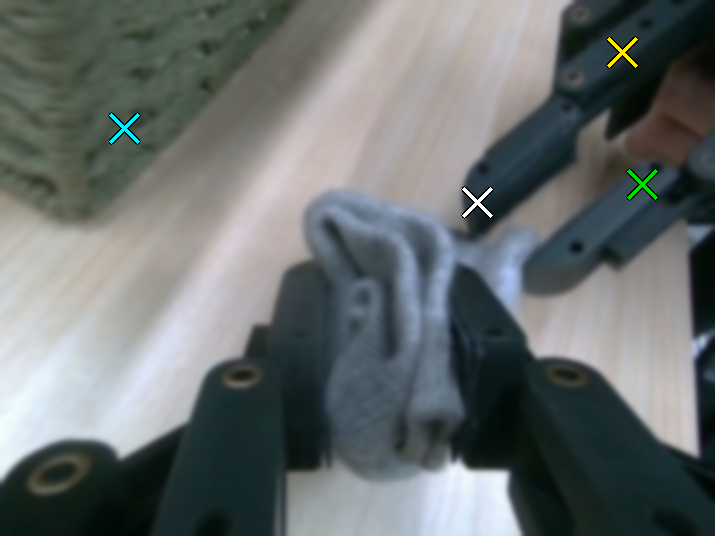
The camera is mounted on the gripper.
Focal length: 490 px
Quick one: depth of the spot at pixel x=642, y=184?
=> 5in.
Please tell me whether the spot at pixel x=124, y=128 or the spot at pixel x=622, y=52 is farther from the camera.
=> The spot at pixel x=622, y=52.
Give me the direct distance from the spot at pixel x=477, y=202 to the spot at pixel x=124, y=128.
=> 4in.
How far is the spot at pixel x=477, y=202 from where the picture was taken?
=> 5in.
